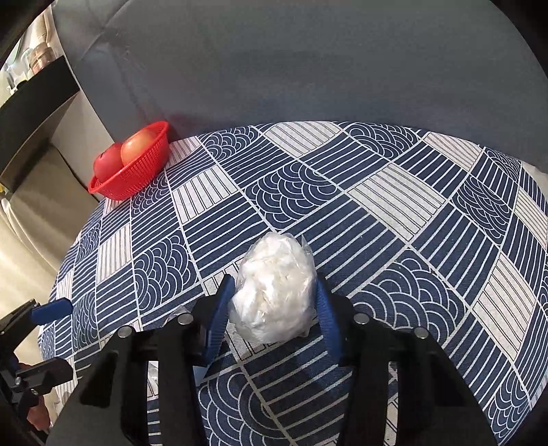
* **distance camera to the crumpled white plastic wad at [274, 292]:** 9.6 cm
* **width of the crumpled white plastic wad at [274, 292] in scene:** 4.1 cm
